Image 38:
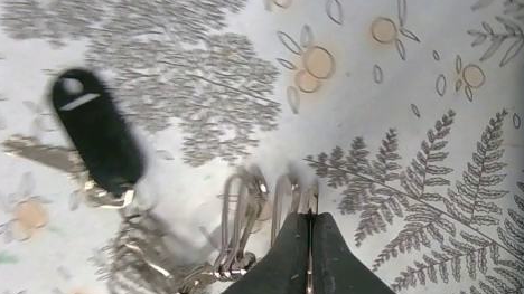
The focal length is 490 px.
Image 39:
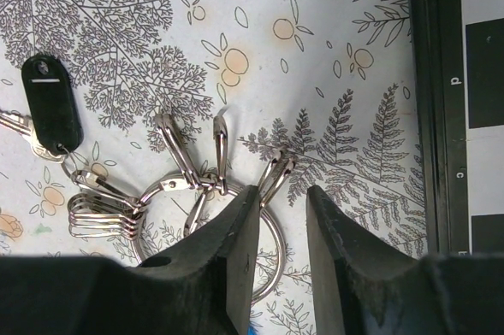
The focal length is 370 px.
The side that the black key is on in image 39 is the left.
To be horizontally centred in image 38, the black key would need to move right.
